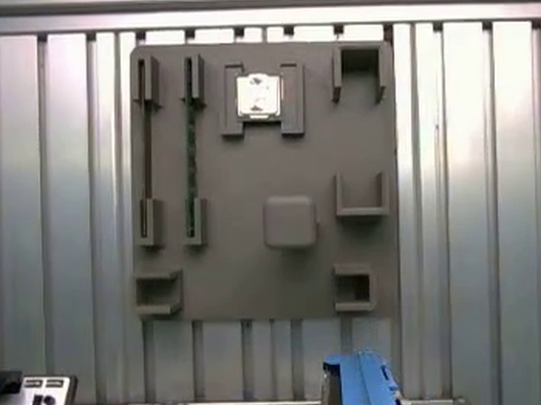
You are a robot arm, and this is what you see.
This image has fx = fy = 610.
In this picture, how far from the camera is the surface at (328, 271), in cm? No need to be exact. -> about 48 cm
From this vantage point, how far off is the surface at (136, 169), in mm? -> about 490 mm
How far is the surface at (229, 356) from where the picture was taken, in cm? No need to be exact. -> about 49 cm
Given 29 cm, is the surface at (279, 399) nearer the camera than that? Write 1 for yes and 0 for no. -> 0
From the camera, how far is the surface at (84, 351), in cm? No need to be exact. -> about 50 cm
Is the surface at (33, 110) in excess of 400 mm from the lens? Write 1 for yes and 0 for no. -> 1
